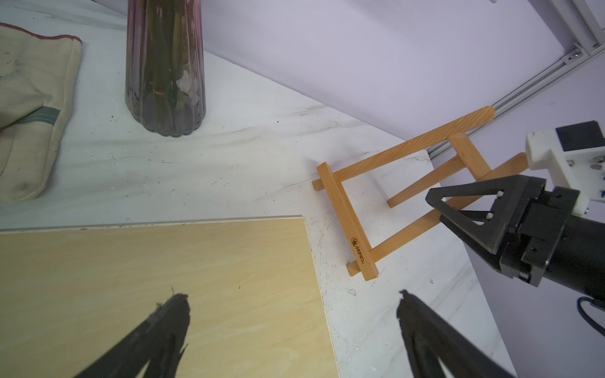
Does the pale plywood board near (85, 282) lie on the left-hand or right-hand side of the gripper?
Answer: left
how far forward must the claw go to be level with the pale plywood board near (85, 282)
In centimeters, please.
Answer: I'd say 8.8 centimeters.
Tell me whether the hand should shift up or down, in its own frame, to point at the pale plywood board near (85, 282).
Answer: It's down.
